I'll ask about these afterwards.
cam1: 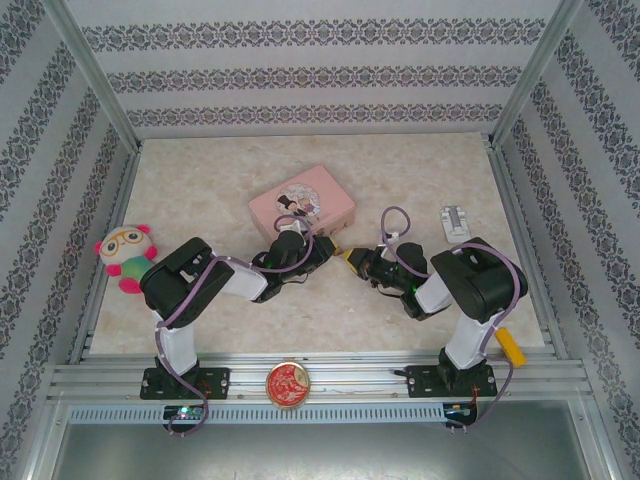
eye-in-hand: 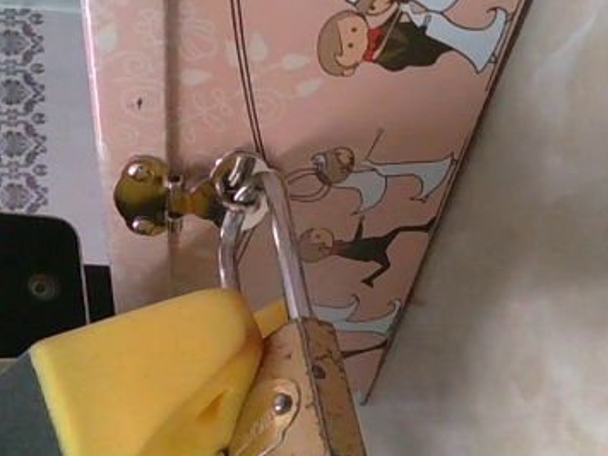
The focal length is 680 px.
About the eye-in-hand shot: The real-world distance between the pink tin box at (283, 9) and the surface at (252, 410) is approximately 71 millimeters.
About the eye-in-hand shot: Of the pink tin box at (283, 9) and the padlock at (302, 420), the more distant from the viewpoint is the pink tin box.
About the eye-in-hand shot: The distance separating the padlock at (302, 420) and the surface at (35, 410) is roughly 48 millimeters.
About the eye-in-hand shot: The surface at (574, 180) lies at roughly 129 millimeters from the camera.
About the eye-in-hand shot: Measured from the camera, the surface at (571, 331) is 130 millimeters away.
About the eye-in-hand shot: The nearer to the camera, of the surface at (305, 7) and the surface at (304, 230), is the surface at (305, 7).
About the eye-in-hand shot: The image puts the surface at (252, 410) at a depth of 109 millimeters.
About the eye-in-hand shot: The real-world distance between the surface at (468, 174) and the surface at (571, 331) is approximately 54 millimeters.
